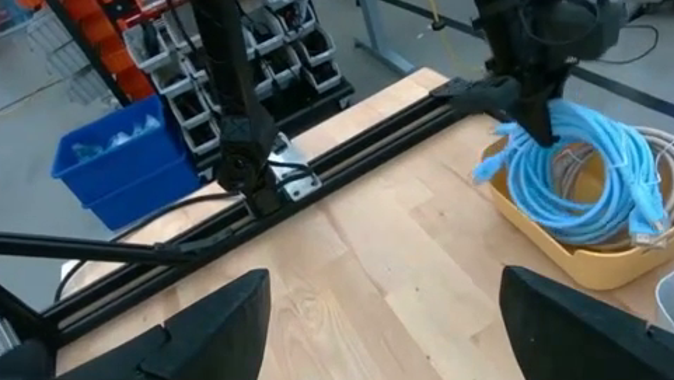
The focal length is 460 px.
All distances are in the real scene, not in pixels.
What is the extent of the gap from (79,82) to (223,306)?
2.787m

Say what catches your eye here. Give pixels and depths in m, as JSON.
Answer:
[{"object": "blue crate", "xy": [121, 161], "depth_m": 2.126}]

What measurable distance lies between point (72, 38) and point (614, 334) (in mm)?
2718

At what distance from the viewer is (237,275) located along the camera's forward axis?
2.045 feet

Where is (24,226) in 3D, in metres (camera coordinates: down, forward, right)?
(0.208, 2.557, -1.771)

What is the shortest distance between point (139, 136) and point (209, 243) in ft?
5.467

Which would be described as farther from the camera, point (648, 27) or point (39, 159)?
point (39, 159)

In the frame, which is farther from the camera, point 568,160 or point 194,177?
point 194,177

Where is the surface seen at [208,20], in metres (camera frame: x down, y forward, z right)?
(-0.175, 0.476, -0.133)

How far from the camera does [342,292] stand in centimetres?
54.6

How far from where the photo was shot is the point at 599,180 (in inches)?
19.78

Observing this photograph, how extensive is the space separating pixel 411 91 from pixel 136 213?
1878 millimetres

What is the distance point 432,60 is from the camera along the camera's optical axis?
8.412 feet

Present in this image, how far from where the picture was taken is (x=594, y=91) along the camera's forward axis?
1.956 m

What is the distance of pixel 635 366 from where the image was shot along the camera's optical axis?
6.2 centimetres

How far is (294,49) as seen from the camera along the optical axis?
227.5 cm

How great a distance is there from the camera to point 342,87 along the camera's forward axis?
2.430 meters

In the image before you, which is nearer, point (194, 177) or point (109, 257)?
point (109, 257)
